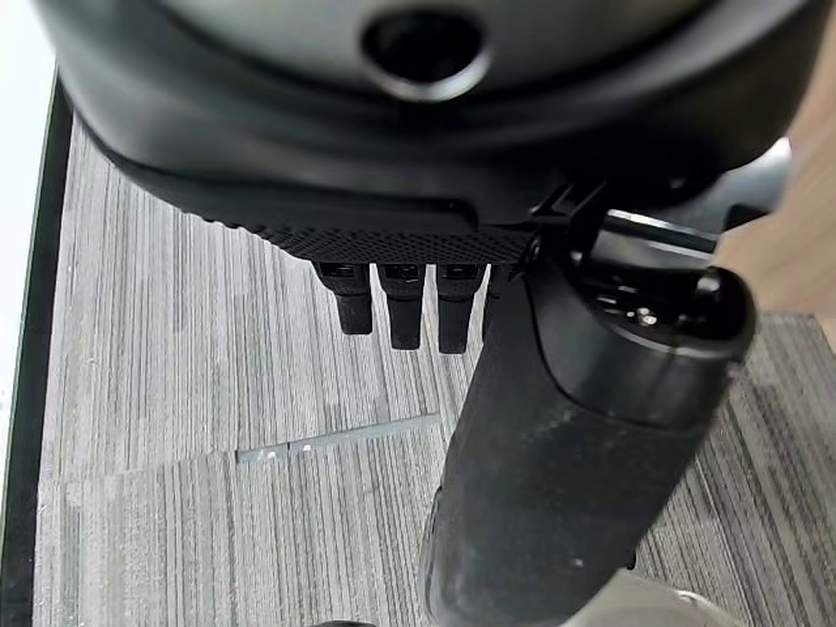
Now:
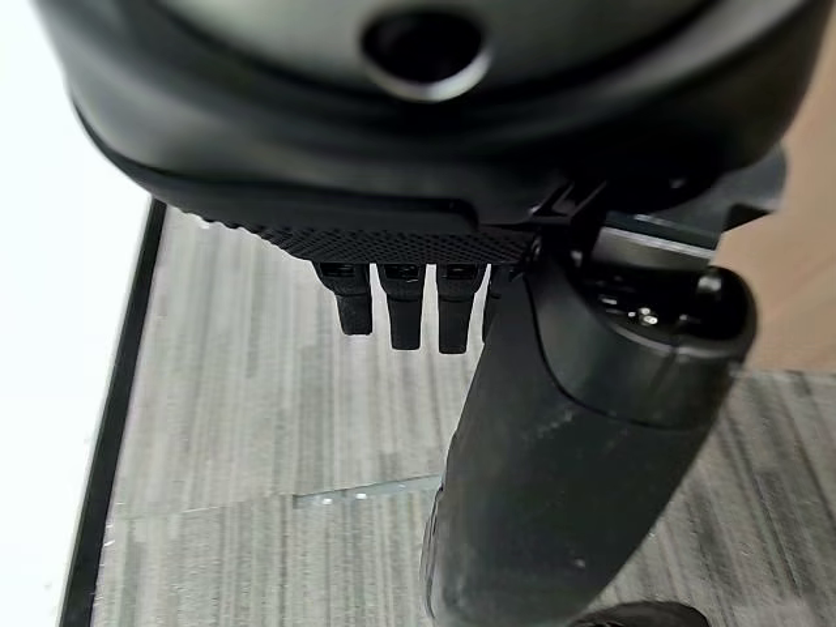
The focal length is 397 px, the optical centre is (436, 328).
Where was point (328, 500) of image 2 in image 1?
[272, 454]
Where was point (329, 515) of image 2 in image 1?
[274, 468]
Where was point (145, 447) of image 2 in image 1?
[70, 409]
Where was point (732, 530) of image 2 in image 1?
hidden
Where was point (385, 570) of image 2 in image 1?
[334, 516]
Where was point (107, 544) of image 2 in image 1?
[41, 509]
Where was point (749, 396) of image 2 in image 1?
hidden
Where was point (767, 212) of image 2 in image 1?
on the gripper
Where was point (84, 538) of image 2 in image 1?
[14, 506]
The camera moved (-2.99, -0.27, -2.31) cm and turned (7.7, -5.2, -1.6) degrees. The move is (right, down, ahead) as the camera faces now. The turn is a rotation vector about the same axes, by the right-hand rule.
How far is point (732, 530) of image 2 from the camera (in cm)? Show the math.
Same point in image 1: hidden, so can't triangulate
Depth: about 45.8 cm
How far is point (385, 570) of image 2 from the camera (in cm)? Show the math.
Same point in image 1: (334, 516)
Lens distortion: small
Without the rotation = (334, 516) rotated by (-7.7, 5.2, 1.6) degrees = (359, 579)
Parallax in x = 359 - 385 = -26 px
Pixels from centre = 359 - 436 = -77 px
Depth = (focal length * move right - pixels from centre * move ahead) / parallax = (397 * (-2.99) - (-77) * (-2.31)) / (-26) = (-1187.03 - 177.87) / (-26) = -1364.9 / (-26) = 52.5 cm
